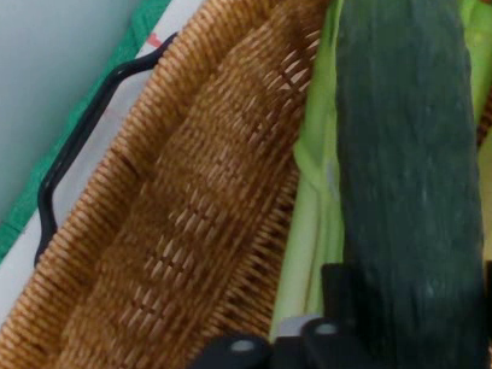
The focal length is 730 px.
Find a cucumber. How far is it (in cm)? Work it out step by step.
Position in the image: (405, 117)
Edges: (340, 179), (476, 170)
Apparent span = √((476 − 340)² + (179 − 170)²) = 136 px
Actual span ≈ 3.3 cm
Distance = focal length × actual span / apparent span = 730 × 3.3 / 136 = 17.7 cm
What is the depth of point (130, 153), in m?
0.255
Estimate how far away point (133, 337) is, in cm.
28.7
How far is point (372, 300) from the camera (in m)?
0.171
